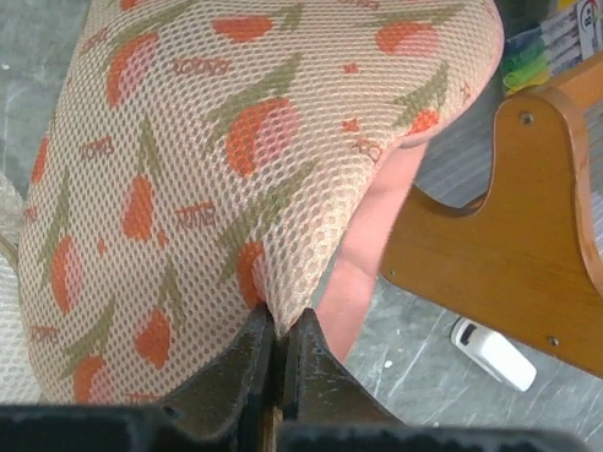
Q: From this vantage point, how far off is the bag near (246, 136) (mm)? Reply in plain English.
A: Depth: 144 millimeters.
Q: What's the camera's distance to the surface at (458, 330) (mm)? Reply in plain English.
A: The camera is 468 millimeters from the surface at (458, 330).
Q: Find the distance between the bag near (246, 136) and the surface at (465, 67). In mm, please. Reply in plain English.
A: roughly 77 millimeters
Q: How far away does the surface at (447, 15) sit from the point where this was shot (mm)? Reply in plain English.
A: Roughly 176 millimeters from the viewpoint.
